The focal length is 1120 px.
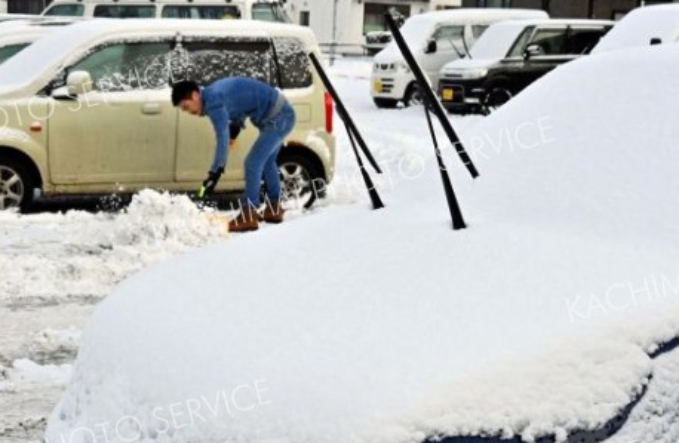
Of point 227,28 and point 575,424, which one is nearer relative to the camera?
point 575,424

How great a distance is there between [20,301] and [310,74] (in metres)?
4.53

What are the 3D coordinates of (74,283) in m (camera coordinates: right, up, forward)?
(-1.81, -0.42, 7.68)

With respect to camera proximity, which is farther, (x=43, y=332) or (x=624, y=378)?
(x=43, y=332)

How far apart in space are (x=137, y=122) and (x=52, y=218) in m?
1.18

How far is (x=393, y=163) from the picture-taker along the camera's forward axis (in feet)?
45.3

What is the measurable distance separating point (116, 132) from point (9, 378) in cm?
486

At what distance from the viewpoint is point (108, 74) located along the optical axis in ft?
34.1

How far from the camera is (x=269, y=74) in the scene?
1085cm

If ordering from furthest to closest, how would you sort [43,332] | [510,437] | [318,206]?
1. [318,206]
2. [43,332]
3. [510,437]

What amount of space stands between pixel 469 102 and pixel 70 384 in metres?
16.5

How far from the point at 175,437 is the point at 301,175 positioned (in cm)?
807

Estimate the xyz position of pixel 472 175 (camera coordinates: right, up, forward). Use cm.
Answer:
(49, 17, 410)

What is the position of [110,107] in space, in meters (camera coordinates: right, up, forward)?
(-2.10, 1.05, 10.29)

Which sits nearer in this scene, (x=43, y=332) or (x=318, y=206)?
(x=43, y=332)

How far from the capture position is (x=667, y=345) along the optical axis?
9.37 ft

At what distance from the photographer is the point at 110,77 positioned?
1040 cm

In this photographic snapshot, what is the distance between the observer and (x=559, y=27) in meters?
20.4

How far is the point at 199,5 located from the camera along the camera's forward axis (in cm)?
1892

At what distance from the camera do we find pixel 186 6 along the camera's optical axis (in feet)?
61.5

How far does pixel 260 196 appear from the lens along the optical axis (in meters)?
9.47

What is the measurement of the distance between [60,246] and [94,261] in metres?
0.77

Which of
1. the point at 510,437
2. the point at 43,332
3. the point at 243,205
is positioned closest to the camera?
the point at 510,437
